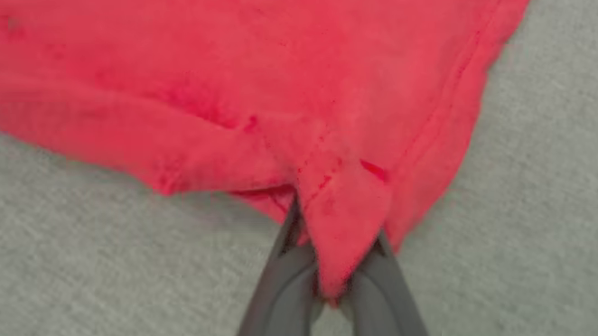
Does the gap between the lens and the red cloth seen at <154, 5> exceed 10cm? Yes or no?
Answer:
Yes.
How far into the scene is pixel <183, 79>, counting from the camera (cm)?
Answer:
Around 16.2cm.
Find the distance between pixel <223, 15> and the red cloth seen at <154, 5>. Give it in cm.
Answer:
Around 2.7cm.
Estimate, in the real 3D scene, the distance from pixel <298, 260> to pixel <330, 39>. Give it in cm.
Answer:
Around 11.6cm.
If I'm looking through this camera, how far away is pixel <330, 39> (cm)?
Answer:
Around 17.4cm.
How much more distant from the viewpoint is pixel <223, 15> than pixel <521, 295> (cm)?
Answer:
Around 3.2cm.
